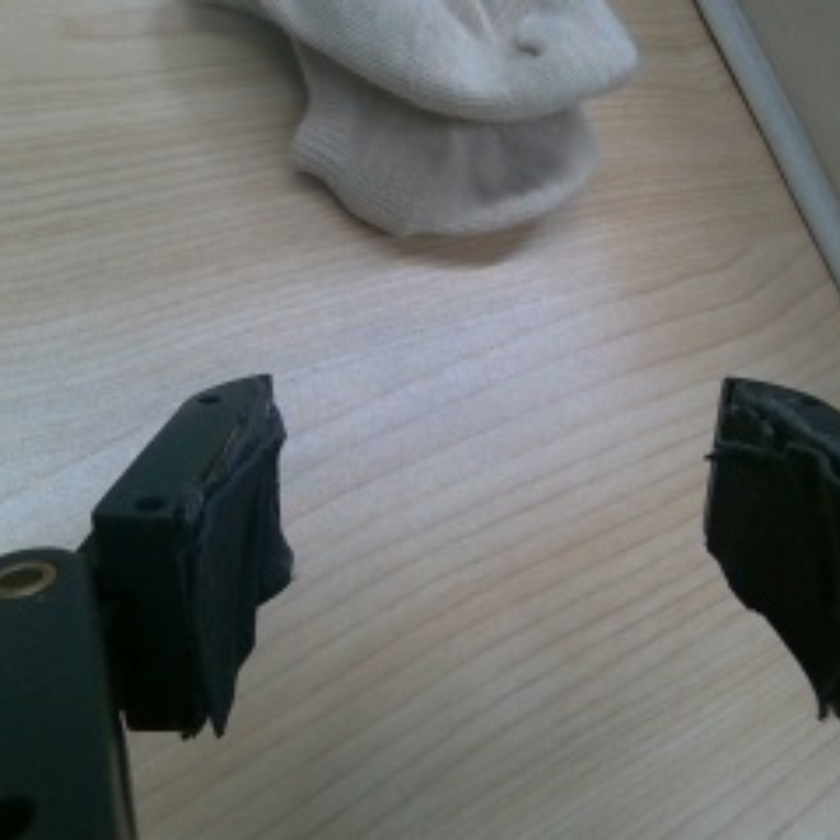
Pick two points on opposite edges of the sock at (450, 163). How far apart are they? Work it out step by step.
Physical size: about 6.2 cm
Edge pixels: (300, 127), (572, 193)
Apparent size = sqrt((572 - 300)^2 + (193 - 127)^2) = 280 px
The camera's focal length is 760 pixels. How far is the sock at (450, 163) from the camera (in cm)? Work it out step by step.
Depth = focal length * physical size / apparent size = 760 * 6.2 / 280 = 16.8 cm
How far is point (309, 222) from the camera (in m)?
0.169
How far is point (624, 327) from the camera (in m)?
0.185
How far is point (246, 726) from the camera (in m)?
0.135
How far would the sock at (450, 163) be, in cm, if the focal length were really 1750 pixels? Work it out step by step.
Depth = focal length * physical size / apparent size = 1750 * 6.2 / 280 = 38.8 cm
